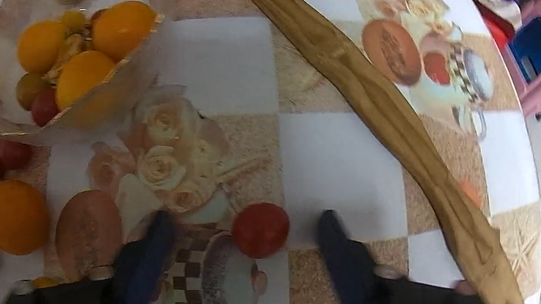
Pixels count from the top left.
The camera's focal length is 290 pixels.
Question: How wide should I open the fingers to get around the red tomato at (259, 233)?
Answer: approx. 24 mm

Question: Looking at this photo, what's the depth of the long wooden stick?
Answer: approx. 132 mm

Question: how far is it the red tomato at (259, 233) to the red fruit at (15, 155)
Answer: approx. 135 mm

